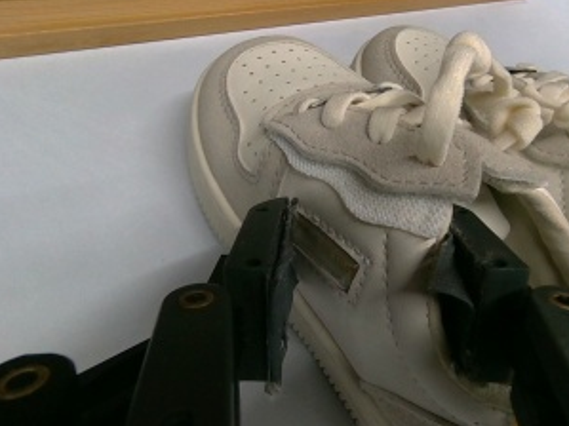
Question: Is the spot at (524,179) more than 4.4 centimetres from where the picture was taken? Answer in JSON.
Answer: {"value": true}

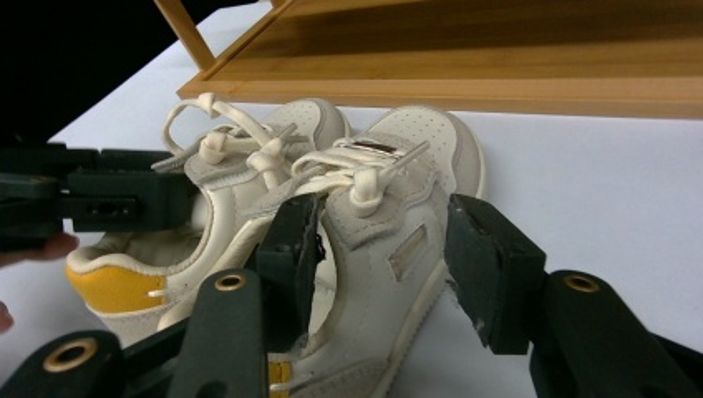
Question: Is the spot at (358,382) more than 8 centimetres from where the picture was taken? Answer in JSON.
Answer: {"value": true}

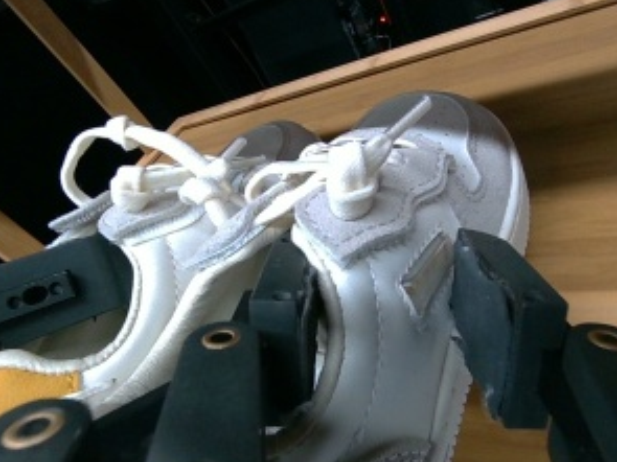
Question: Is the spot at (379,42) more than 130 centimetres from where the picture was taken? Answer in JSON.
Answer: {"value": true}

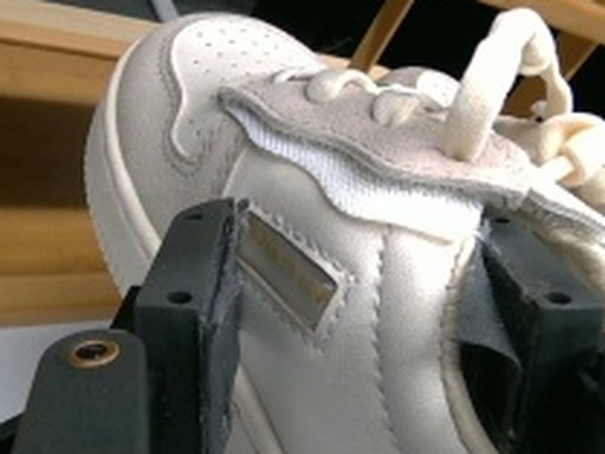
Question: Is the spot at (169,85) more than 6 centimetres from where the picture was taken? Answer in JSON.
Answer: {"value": true}

